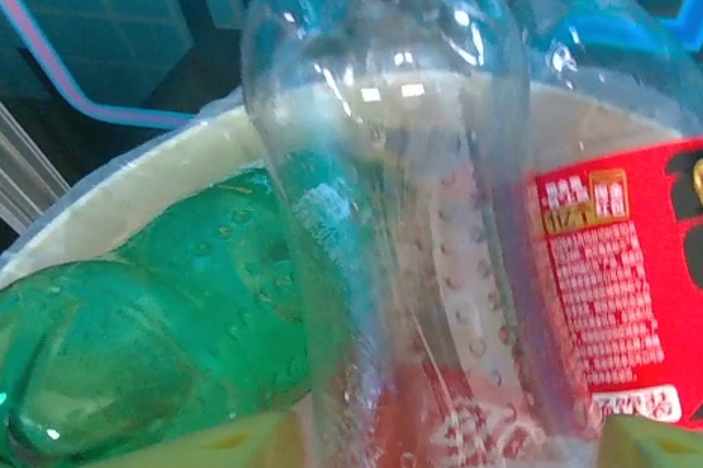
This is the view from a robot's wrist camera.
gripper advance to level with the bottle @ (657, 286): 4.2 cm
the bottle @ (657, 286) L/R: right
